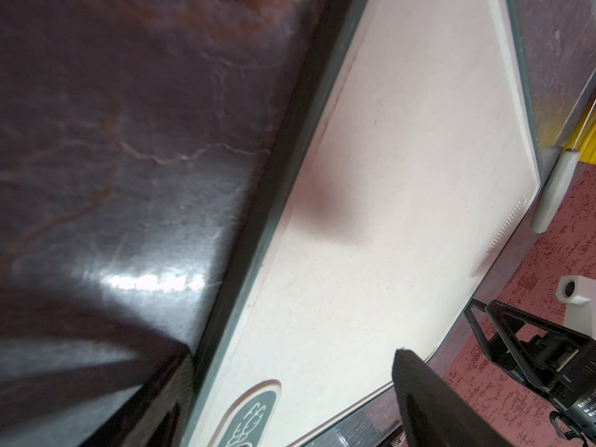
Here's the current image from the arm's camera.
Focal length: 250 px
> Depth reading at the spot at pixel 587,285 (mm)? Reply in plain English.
The camera is 299 millimeters from the spot at pixel 587,285.
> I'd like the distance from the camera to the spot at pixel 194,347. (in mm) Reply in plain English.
Estimated at 96 millimeters.
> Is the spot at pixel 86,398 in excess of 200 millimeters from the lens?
no
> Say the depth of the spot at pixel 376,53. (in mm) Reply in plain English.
It's 79 millimeters away.
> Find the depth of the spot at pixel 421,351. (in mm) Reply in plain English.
329 millimeters.
